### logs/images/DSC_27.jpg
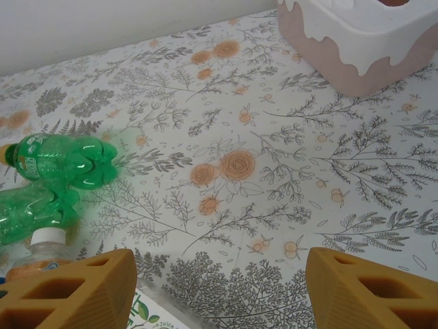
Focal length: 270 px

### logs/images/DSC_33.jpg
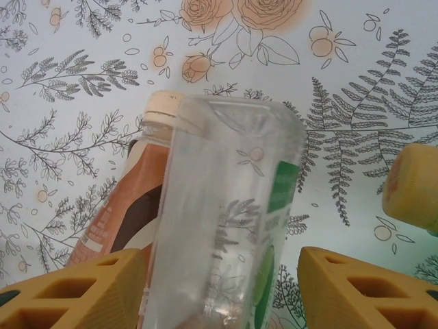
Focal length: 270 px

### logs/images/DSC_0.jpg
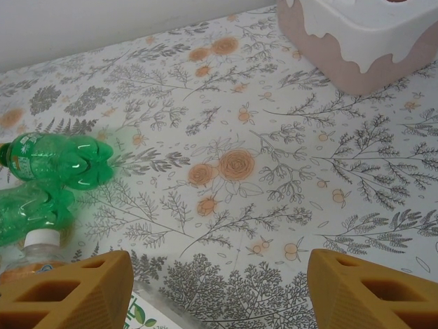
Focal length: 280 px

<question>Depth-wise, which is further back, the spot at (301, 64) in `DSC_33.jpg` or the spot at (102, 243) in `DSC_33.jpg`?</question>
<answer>the spot at (301, 64) in `DSC_33.jpg`</answer>
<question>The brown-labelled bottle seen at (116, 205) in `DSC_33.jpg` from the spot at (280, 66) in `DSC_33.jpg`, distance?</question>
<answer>113 mm</answer>
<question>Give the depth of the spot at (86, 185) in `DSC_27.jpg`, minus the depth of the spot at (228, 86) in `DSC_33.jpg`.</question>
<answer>144 mm</answer>
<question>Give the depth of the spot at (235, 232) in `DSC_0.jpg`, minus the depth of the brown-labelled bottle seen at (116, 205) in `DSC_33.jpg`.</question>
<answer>142 mm</answer>
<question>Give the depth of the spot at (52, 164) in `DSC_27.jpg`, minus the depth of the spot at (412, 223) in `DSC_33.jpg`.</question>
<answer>200 mm</answer>
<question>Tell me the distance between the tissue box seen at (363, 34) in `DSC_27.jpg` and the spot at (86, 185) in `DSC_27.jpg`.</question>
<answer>317 mm</answer>
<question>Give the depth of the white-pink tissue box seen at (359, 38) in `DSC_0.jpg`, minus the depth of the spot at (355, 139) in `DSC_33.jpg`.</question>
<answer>107 mm</answer>
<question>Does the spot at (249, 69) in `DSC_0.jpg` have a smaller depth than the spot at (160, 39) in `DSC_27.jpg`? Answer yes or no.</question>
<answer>yes</answer>
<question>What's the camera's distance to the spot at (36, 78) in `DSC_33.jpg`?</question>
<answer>205 mm</answer>
